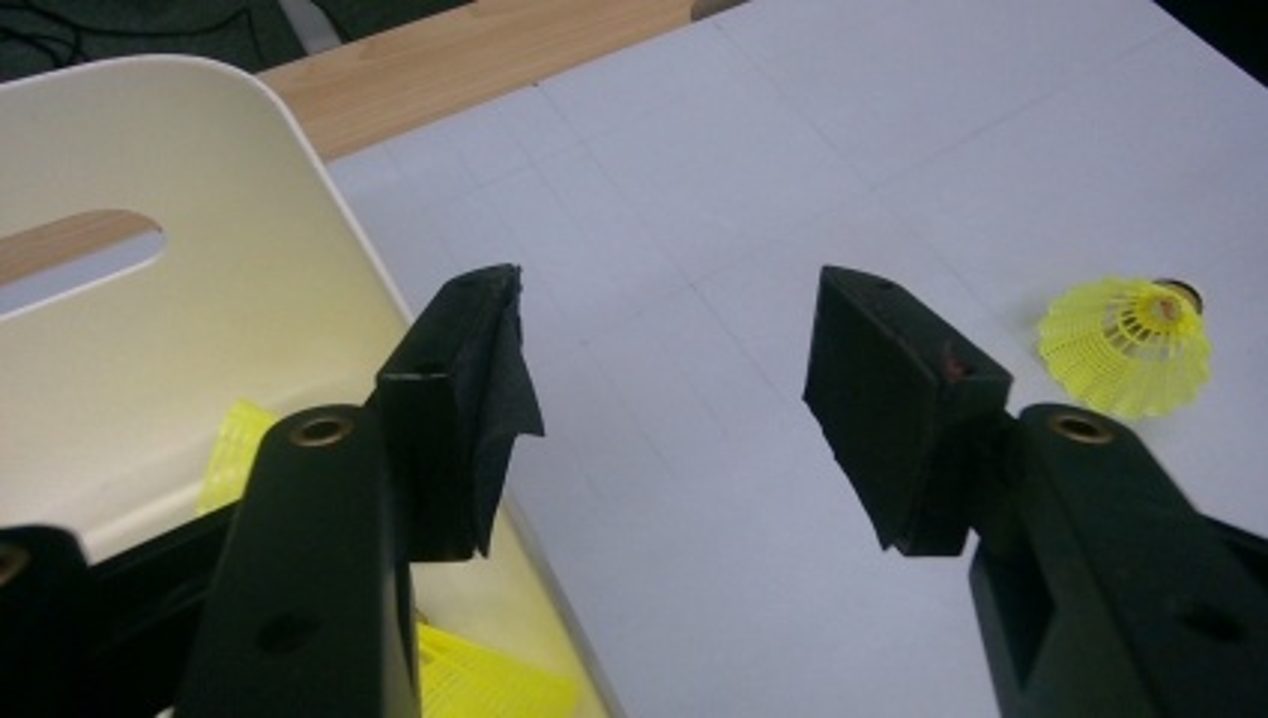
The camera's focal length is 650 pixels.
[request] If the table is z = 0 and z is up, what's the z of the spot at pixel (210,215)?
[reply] Around 10.2 centimetres.
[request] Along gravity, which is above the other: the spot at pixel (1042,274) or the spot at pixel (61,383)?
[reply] The spot at pixel (61,383).
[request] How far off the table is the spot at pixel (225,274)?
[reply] Around 7.7 centimetres.
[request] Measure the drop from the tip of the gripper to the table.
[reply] Around 16.9 centimetres.
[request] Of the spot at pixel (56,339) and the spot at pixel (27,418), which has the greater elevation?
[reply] The spot at pixel (56,339).
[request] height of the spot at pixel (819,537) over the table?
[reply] Around 0.0 centimetres.
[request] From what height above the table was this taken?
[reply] Around 26.4 centimetres.
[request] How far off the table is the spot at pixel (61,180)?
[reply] Around 12.5 centimetres.
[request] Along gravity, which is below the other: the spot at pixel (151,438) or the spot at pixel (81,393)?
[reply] The spot at pixel (151,438).
